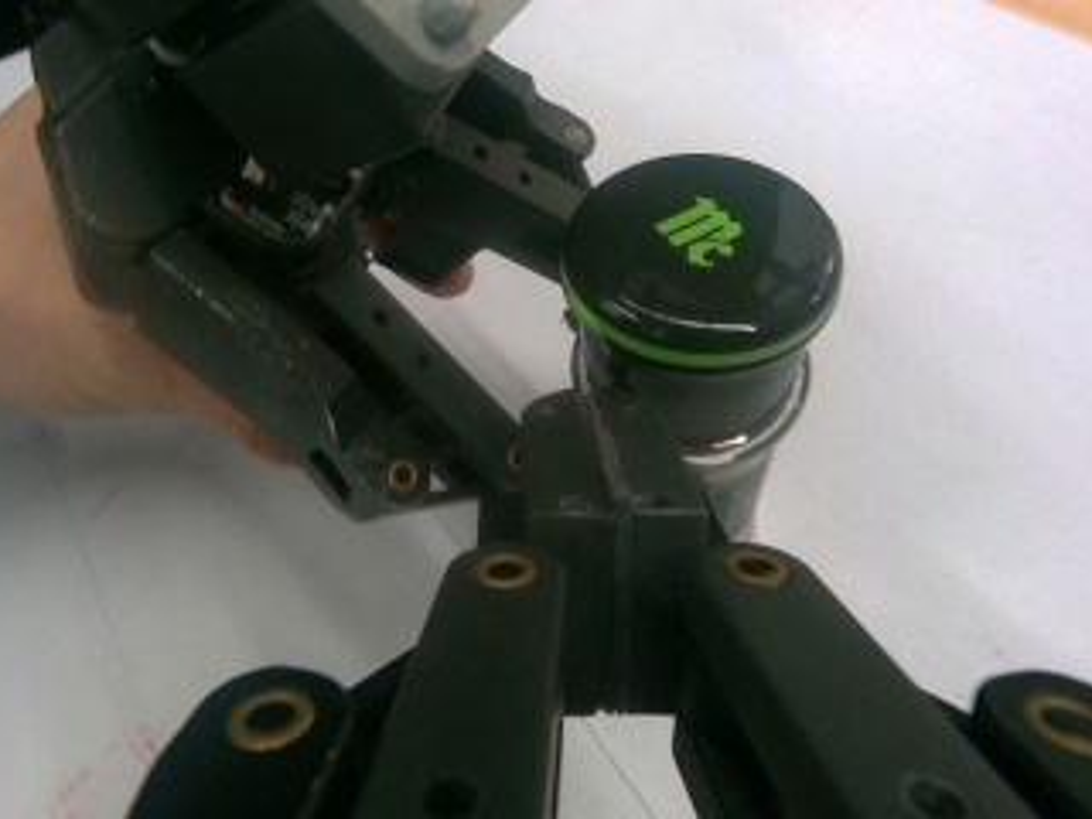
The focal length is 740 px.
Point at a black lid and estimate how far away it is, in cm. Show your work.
Location: (701, 243)
Edges: (564, 262), (841, 262)
Span in the image = 841 − 564 = 277 px
Physical span ≈ 3.9 cm
Depth = focal length × physical span ÷ span in the image = 740 × 3.9 ÷ 277 = 10.4 cm
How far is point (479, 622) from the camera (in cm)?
6.4
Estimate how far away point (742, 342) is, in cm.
10.0
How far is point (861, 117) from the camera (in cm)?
27.3
